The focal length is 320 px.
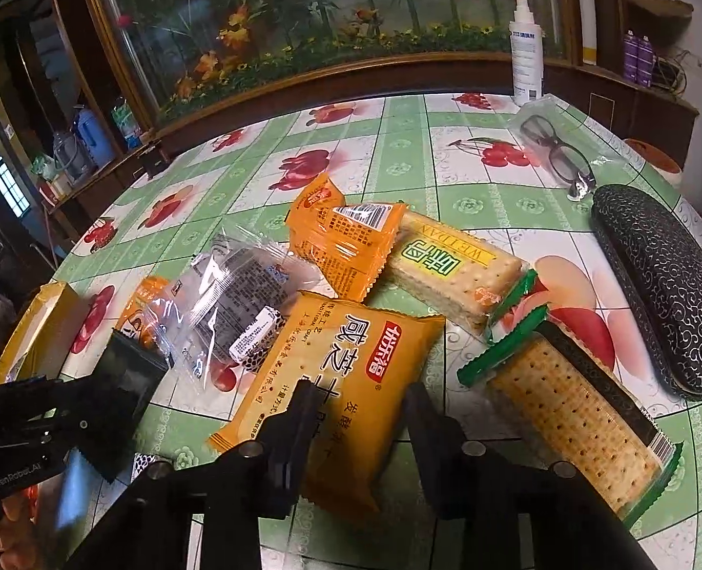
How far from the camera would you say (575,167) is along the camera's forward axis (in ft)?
0.668

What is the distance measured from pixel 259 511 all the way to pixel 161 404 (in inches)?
5.48

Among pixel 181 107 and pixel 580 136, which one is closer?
pixel 580 136

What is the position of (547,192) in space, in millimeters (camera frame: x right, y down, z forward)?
(156, -77, 210)

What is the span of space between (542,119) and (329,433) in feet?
1.122

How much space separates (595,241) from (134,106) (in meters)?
1.621

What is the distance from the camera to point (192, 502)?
0.058 meters

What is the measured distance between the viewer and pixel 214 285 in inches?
6.25

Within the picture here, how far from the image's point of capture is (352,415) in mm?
114

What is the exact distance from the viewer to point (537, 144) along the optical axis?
0.252 meters

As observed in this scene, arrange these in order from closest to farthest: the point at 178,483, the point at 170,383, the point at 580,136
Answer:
the point at 178,483, the point at 170,383, the point at 580,136

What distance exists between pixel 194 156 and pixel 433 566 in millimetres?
626

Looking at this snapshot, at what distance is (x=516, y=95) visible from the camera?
0.346 metres

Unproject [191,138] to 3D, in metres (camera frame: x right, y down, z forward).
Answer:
(-0.682, -0.645, 1.132)

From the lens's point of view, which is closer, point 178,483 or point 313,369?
point 178,483

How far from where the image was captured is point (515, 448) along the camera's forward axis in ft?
0.341

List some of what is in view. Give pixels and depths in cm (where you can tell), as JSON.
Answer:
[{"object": "yellow-labelled cracker sleeve", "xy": [456, 269], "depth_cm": 15.1}, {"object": "white spray bottle", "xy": [527, 54]}, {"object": "big orange cracker pack", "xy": [344, 381], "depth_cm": 12.2}, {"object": "clear-wrapped dark cake", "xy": [241, 284]}, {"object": "smaller orange packet", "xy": [349, 243], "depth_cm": 16.2}, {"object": "counter", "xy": [477, 202], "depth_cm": 21.4}]

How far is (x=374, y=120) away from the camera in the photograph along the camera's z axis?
0.378 metres
